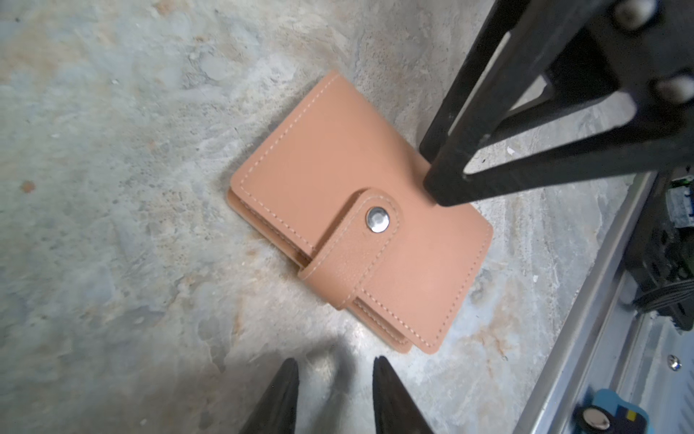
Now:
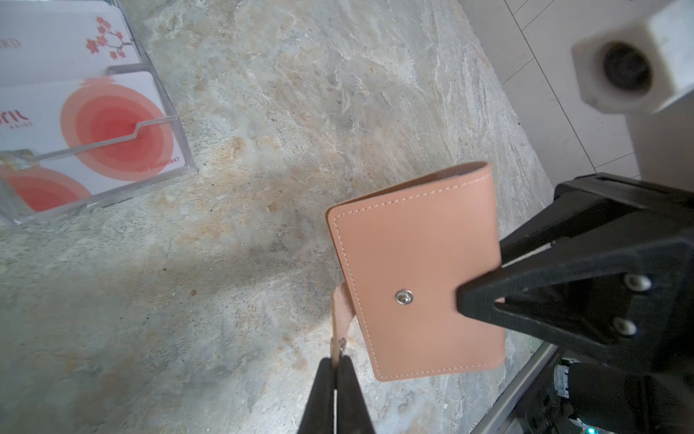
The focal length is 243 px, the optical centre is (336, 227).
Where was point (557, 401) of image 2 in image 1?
[675, 235]
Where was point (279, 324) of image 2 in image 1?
[238, 216]
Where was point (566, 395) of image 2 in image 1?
[690, 223]
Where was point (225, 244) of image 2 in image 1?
[75, 87]
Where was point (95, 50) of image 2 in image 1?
out of view
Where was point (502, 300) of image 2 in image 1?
moved
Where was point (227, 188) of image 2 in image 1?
out of view
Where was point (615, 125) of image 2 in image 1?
out of view
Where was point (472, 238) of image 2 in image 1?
moved
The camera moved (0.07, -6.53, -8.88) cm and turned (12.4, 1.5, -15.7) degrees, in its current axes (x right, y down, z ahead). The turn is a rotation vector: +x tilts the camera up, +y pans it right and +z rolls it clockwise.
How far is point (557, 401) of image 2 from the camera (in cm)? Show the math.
In image 1: (675, 235)
Lens distortion: small, but non-square pixels can throw off triangulation
Estimated depth ≈ 28.6 cm
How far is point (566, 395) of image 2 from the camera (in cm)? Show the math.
In image 1: (690, 223)
Lens distortion: small, but non-square pixels can throw off triangulation
Estimated depth ≈ 29.1 cm
